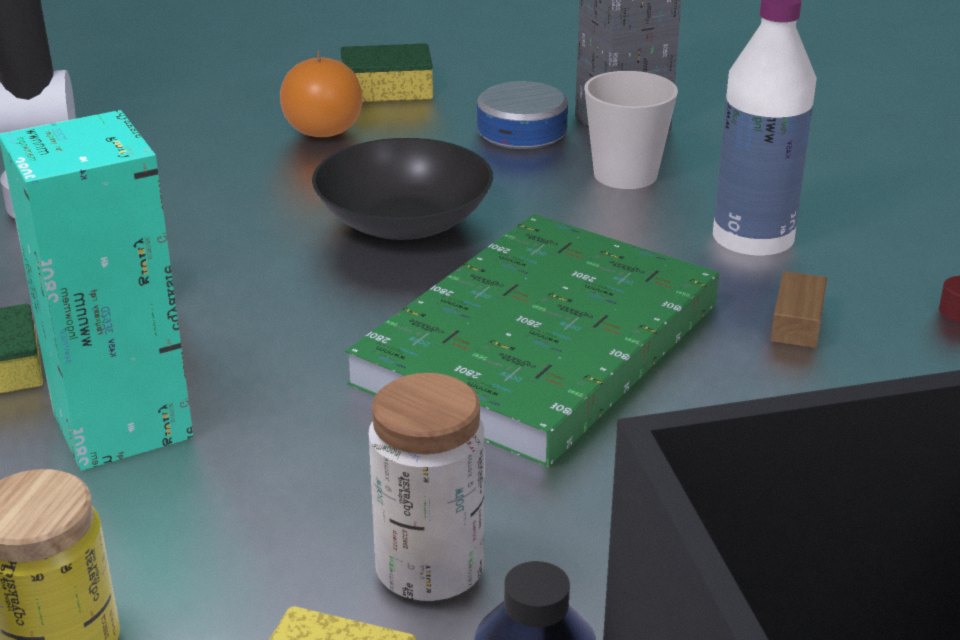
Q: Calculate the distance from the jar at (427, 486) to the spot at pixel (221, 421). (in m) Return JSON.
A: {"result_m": 0.246}
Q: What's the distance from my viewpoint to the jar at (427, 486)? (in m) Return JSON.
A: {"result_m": 0.759}
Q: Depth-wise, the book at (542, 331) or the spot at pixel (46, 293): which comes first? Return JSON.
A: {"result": "spot at pixel (46, 293)"}
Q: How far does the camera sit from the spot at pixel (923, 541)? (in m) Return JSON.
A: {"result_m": 0.657}
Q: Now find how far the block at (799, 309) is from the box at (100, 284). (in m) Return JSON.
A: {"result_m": 0.493}
